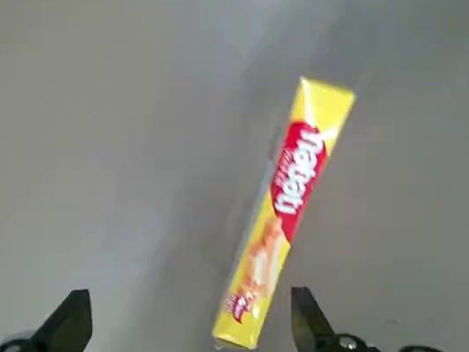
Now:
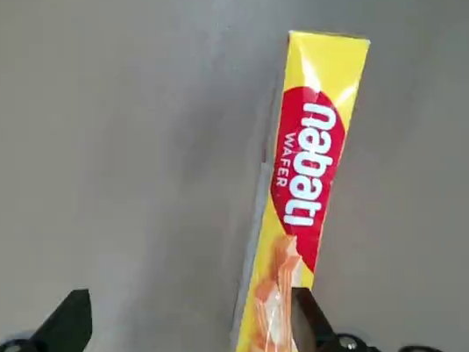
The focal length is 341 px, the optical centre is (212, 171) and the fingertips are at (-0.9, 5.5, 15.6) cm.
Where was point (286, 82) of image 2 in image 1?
[292, 114]
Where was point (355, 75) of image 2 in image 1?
[339, 119]
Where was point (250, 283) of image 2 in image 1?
[246, 245]
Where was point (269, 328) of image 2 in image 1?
[255, 274]
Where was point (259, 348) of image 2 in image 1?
[246, 285]
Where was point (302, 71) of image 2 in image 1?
[304, 109]
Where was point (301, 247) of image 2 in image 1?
[284, 226]
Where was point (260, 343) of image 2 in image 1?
[247, 282]
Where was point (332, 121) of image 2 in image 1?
[319, 147]
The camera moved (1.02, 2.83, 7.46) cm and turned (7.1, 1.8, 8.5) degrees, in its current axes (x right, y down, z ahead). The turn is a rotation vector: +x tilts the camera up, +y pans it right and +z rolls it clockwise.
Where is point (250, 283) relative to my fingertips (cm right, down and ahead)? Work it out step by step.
Match in image 1: (246, 245)
Lens distortion: small
With the camera's turn undone = (246, 245) rotated by (-7.1, -1.8, -8.5) degrees = (250, 285)
Parallax in y = 285 − 283 = 2 px, too small to triangulate
Depth ≈ 16.0 cm
Right of the camera = (x − centre x) × depth ÷ focal length = (250 − 212) × 16.0 ÷ 341 = 1.8 cm
Down from the camera = (y − centre y) × depth ÷ focal length = (283 − 171) × 16.0 ÷ 341 = 5.3 cm
Offset = (right, down, depth) − fingertips = (1.8, 5.3, 16.0) − (-0.9, 5.5, 15.6) = (2.7, -0.2, 0.4) cm
Between the fingers? maybe
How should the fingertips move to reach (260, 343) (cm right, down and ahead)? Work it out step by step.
Match in image 1: (247, 282)
Lens distortion: small, but the shift is too small to rely on once the turn is undone
Depth ≈ 15.6 cm
Right of the camera = (x − centre x) × depth ÷ focal length = (260 − 212) × 15.6 ÷ 341 = 2.2 cm
Down from the camera = (y − centre y) × depth ÷ focal length = (343 − 171) × 15.6 ÷ 341 = 7.9 cm
Offset = (right, down, depth) − fingertips = (2.2, 7.9, 15.6) − (-0.9, 5.5, 15.6) = (3.1, 2.4, 0.0) cm
Between the fingers? no
